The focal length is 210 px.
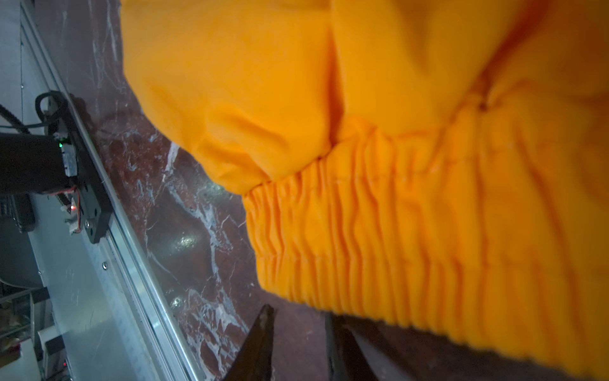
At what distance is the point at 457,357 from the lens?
0.075m

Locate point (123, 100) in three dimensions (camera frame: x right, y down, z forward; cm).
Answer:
(-15.6, -7.7, 19.3)

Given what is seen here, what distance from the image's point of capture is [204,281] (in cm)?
15.6

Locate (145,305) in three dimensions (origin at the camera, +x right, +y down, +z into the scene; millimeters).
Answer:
(-153, 108, 218)

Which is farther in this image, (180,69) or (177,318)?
(177,318)

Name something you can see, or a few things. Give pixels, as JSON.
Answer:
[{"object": "gathered elastic waistband", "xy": [411, 247]}]

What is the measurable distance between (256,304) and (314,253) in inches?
2.91

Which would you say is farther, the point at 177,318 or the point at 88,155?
the point at 88,155

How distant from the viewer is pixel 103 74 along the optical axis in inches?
8.29

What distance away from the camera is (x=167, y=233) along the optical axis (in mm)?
177

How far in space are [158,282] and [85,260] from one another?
0.692 ft

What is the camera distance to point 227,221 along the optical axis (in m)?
0.134

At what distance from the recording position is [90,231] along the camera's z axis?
0.847 feet

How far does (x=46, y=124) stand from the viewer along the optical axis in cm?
27.5

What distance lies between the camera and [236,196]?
126 mm

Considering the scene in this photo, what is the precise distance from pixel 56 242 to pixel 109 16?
16.90 inches

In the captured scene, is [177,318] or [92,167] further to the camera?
[92,167]

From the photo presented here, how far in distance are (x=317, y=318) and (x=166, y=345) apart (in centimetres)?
18.0
